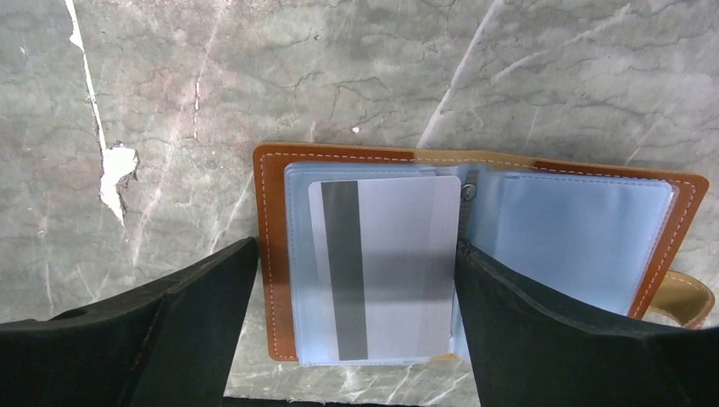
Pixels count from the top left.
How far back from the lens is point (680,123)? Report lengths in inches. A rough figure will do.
approx. 5 in
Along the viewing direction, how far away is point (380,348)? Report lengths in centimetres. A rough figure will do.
approx. 16 cm
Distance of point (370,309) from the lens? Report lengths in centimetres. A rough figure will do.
approx. 15 cm
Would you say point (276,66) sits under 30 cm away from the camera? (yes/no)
yes
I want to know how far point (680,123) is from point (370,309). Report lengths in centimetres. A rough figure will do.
approx. 13 cm
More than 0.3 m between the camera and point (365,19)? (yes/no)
no
